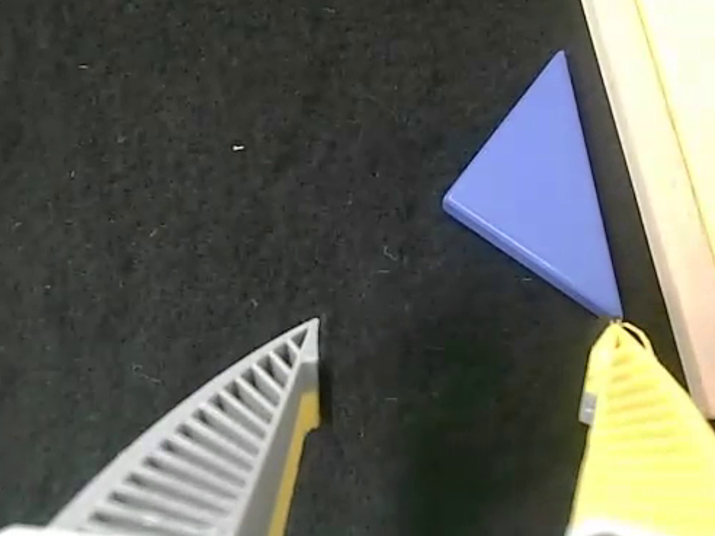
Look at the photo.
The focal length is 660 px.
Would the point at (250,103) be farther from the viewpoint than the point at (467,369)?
yes

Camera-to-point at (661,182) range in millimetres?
approx. 145 millimetres

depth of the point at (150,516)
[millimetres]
approx. 85 millimetres

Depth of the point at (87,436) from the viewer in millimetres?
approx. 157 millimetres

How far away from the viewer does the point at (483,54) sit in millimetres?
approx. 165 millimetres

